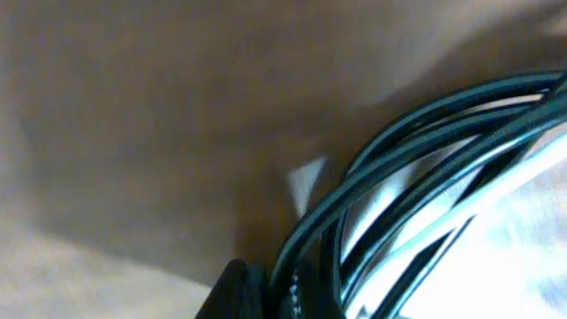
Between the surface at (x=123, y=270) and the surface at (x=387, y=49), the distance is 8 centimetres.
As for the surface at (x=42, y=8) and the surface at (x=123, y=270), the farther away is the surface at (x=123, y=270).
From the camera's viewpoint, the farther of the surface at (x=387, y=49) and the surface at (x=478, y=282) is the surface at (x=478, y=282).
The distance of the surface at (x=478, y=282) from the surface at (x=375, y=140) is about 4 centimetres.
The vector from the surface at (x=42, y=8) to the surface at (x=149, y=130) has a length of 3 centimetres.
The depth of the surface at (x=149, y=130) is 9 centimetres.
By my estimate, the surface at (x=375, y=140) is 9 centimetres from the camera.
